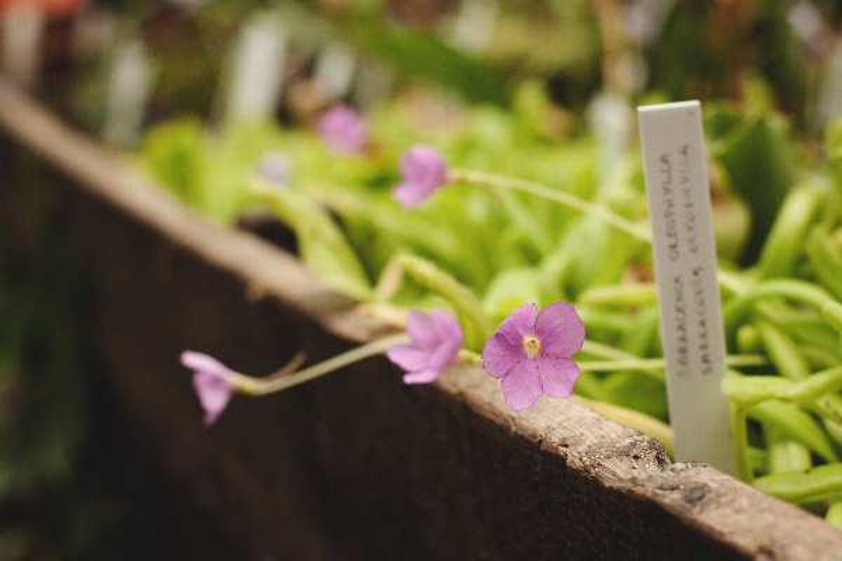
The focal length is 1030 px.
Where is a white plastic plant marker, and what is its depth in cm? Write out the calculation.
Location: (688, 281)
Edges: (668, 104), (713, 466)
Apparent span = sqrt((713 - 668)^2 + (466 - 104)^2) = 365 px
Physical span ≈ 9.3 cm
Depth = focal length * physical span / apparent span = 1030 * 9.3 / 365 = 26.2 cm
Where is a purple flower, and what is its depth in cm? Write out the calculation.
Location: (535, 354)
Edges: (504, 396), (571, 306)
Apparent span = sqrt((571 - 504)^2 + (396 - 306)^2) = 112 px
Physical span ≈ 2.6 cm
Depth = focal length * physical span / apparent span = 1030 * 2.6 / 112 = 23.9 cm
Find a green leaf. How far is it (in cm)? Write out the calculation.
Location: (319, 241)
Edges: (260, 184), (368, 299)
Apparent span = sqrt((368 - 260)^2 + (299 - 184)^2) = 158 px
Physical span ≈ 5.9 cm
Depth = focal length * physical span / apparent span = 1030 * 5.9 / 158 = 38.5 cm
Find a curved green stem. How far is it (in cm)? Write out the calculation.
Location: (556, 198)
Edges: (451, 170), (650, 232)
Apparent span = sqrt((650 - 451)^2 + (232 - 170)^2) = 208 px
Physical span ≈ 6.4 cm
Depth = focal length * physical span / apparent span = 1030 * 6.4 / 208 = 31.7 cm
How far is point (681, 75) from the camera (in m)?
0.477
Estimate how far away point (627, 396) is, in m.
0.303
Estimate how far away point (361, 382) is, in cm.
32.1
